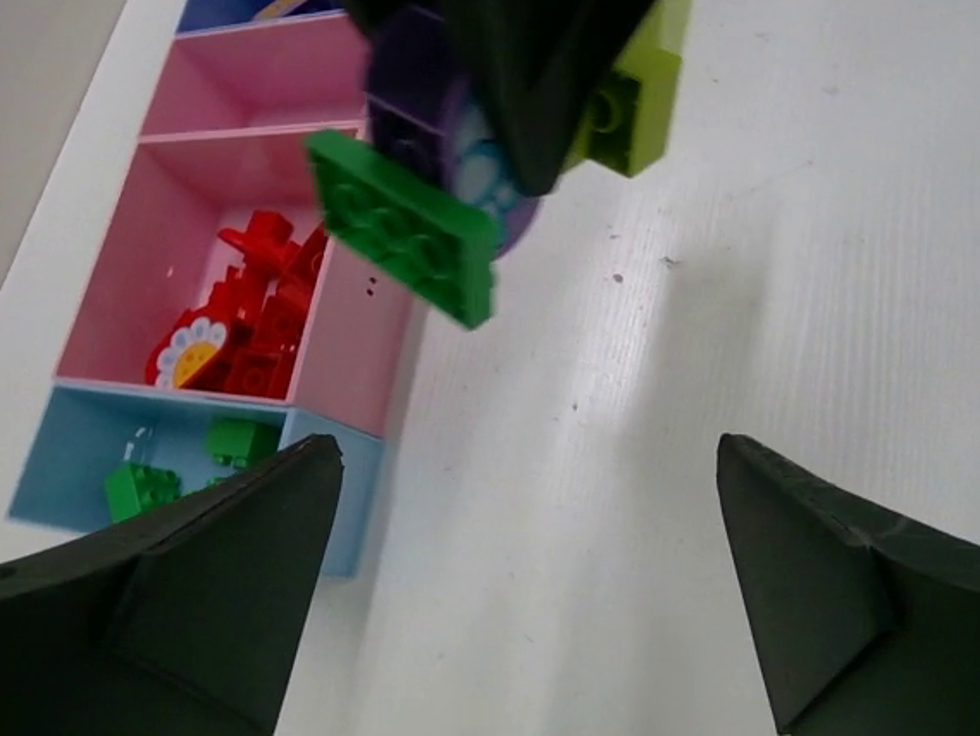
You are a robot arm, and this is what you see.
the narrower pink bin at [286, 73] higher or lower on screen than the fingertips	higher
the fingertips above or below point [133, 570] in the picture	above
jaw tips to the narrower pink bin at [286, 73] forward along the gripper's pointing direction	33.5 centimeters
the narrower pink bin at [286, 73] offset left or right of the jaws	15.9 centimeters left
